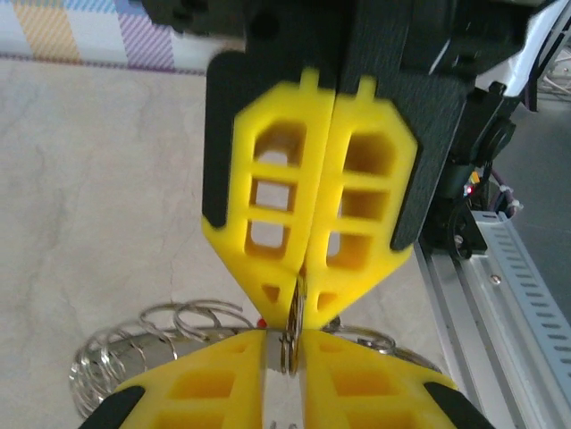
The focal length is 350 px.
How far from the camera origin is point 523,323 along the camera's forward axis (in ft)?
1.06

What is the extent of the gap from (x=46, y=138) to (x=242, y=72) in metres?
0.50

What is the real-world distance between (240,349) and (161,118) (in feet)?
1.62

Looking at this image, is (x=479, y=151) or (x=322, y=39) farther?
(x=479, y=151)

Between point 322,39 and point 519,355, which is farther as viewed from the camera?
point 519,355

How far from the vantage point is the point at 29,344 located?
0.886ft

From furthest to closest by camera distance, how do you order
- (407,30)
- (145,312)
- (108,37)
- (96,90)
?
(108,37), (96,90), (145,312), (407,30)

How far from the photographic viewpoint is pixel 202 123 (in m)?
0.51

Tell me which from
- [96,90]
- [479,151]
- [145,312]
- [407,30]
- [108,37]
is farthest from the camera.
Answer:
[108,37]

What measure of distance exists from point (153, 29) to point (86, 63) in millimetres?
156

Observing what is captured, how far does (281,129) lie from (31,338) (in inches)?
12.03

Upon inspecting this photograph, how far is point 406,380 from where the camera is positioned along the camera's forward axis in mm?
65

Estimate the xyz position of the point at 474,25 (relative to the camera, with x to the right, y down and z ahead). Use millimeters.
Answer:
(49, -49, 90)

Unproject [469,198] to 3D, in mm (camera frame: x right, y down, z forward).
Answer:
(215, -18, 411)

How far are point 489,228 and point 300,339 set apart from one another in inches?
15.59

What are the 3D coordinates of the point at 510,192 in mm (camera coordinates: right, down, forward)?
(287, -28, 449)

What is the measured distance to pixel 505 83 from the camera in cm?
30.9

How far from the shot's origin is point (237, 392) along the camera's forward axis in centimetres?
6.2

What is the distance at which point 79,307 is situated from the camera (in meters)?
0.30

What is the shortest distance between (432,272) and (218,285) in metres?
0.21

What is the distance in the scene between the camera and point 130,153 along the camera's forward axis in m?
0.45

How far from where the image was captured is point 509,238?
400mm

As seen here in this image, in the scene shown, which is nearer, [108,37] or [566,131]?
[566,131]
